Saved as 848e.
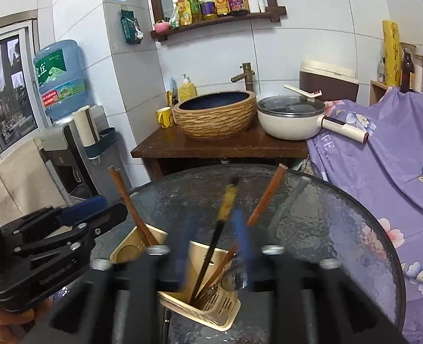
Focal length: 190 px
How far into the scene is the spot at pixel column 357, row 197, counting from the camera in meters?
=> 0.488 meters
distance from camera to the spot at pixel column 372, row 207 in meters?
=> 0.432 meters
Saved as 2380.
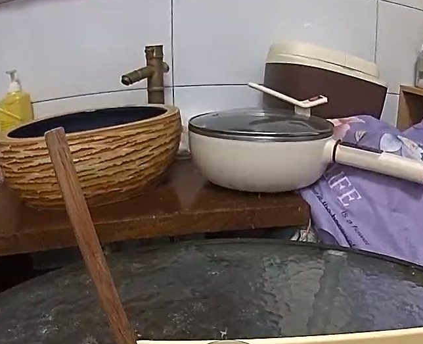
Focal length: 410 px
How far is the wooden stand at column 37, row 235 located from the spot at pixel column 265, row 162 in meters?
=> 0.405 meters
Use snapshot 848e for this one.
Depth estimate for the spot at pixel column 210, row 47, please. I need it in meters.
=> 0.921 meters
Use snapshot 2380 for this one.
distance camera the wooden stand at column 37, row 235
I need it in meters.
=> 0.631 meters
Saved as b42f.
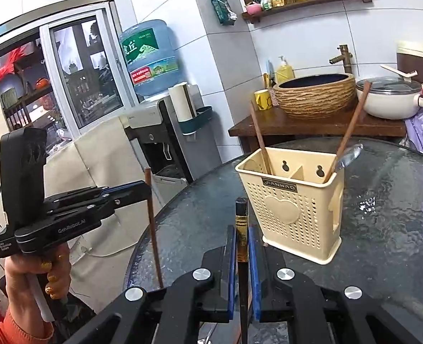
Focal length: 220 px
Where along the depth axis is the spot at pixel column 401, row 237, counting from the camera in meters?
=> 0.247 meters
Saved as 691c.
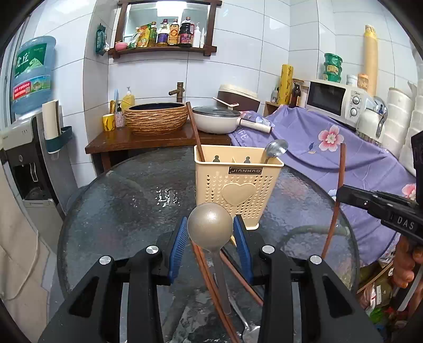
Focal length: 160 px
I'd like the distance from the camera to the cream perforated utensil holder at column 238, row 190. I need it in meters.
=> 0.258 meters
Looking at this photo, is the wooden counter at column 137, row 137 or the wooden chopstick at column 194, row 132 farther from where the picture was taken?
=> the wooden counter
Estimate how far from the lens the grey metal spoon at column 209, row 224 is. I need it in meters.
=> 0.117 meters
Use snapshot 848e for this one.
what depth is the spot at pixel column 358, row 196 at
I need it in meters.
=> 0.485 meters
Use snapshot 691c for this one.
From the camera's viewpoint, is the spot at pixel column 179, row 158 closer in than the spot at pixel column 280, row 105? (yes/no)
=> yes
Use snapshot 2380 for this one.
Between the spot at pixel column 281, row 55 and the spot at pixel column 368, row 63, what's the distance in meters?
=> 0.233 meters
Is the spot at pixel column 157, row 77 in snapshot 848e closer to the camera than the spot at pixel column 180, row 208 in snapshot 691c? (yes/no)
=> no
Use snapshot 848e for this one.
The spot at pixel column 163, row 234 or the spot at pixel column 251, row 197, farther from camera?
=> the spot at pixel column 251, row 197
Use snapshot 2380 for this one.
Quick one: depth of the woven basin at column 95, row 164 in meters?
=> 0.659 meters
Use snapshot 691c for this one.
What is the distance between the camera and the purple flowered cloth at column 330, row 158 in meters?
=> 0.660 meters
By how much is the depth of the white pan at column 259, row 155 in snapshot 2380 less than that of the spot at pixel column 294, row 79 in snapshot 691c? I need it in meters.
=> 0.304 meters
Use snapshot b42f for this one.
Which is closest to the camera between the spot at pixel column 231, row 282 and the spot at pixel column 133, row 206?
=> the spot at pixel column 231, row 282
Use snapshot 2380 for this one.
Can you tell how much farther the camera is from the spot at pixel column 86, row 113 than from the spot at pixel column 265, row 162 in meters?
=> 0.275 meters
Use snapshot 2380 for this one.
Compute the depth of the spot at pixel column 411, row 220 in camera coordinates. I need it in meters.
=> 0.657 meters
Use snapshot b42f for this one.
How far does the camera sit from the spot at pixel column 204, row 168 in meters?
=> 1.203 meters
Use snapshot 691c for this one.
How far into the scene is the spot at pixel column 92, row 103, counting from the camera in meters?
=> 0.678 meters
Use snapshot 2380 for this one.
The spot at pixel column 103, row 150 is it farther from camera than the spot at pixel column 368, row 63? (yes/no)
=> no
